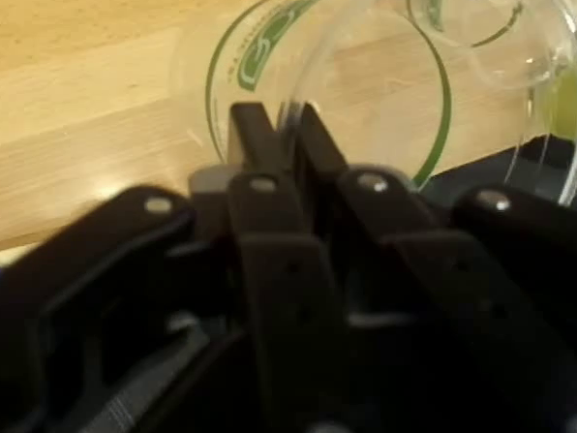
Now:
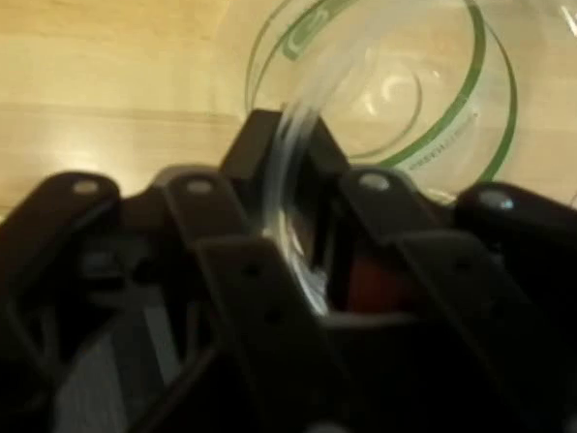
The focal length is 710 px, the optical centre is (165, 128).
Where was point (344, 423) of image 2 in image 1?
on the gripper
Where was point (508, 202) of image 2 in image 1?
on the gripper
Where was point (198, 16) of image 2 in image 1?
out of view
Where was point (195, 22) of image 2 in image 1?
out of view
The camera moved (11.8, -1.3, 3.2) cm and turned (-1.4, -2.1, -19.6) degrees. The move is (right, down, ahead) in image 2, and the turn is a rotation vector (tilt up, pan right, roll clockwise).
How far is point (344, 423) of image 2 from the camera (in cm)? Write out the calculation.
Match in image 1: it moves with the camera, so can't triangulate
Estimated depth ≈ 6.9 cm
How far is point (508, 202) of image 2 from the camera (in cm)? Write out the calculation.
Match in image 1: it moves with the camera, so can't triangulate
Estimated depth ≈ 12.0 cm
